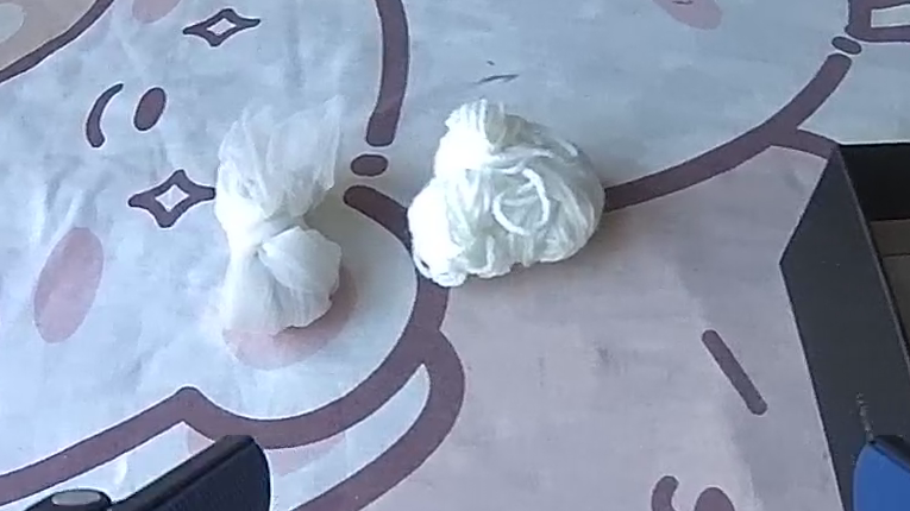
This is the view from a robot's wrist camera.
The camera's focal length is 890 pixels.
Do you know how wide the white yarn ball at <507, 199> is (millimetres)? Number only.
57

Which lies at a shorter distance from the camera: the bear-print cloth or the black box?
bear-print cloth

